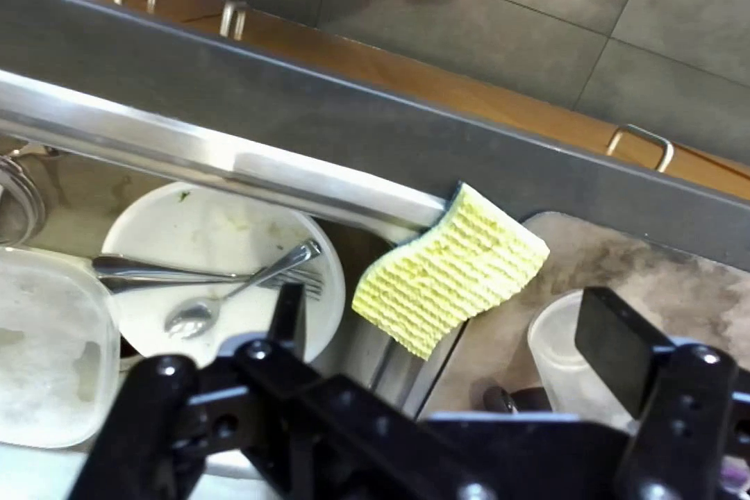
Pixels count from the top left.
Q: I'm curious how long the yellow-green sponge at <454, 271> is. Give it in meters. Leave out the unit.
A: 0.113
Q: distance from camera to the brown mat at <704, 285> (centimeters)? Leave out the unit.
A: 34.4
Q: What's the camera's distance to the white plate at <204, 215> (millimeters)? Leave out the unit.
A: 439
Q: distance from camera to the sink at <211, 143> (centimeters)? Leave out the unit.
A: 28.9
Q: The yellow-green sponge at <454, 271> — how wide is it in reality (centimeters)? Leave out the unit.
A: 6.5
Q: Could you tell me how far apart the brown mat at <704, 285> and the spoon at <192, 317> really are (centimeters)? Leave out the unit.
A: 40.7
